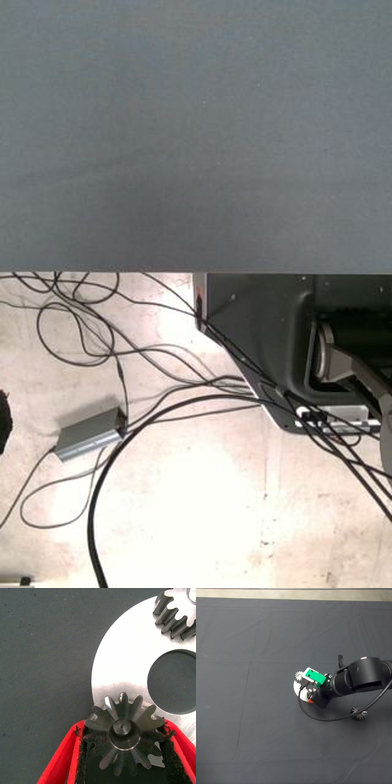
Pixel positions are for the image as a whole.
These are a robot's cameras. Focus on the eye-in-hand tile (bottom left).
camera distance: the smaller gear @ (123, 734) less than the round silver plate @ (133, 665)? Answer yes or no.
yes
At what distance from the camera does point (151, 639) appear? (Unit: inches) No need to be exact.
5 in
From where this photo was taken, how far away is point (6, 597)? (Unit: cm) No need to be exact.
13 cm
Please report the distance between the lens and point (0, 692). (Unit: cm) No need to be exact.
14 cm
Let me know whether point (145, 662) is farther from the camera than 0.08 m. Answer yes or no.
yes
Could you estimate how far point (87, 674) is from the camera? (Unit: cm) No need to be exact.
13 cm
